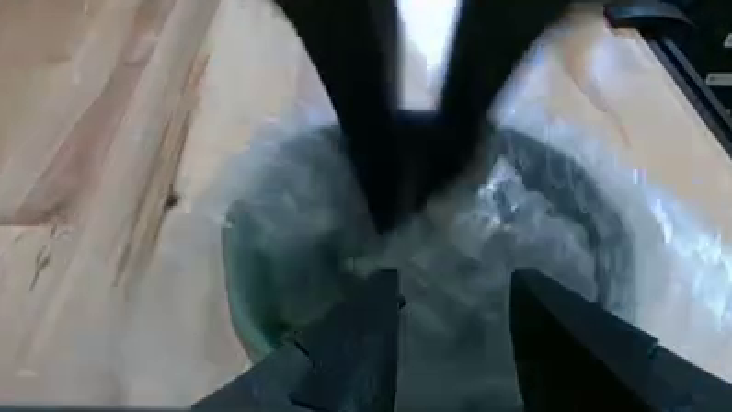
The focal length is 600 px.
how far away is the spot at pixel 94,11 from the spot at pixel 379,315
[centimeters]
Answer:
37.3 cm
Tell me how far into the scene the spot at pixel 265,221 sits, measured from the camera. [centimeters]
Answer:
14.4 cm
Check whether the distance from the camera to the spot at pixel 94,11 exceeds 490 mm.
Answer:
nope
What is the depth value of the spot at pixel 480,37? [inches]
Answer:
4.5 in
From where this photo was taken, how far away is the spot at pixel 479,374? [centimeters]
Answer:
11.9 cm
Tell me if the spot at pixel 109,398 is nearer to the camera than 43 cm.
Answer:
yep
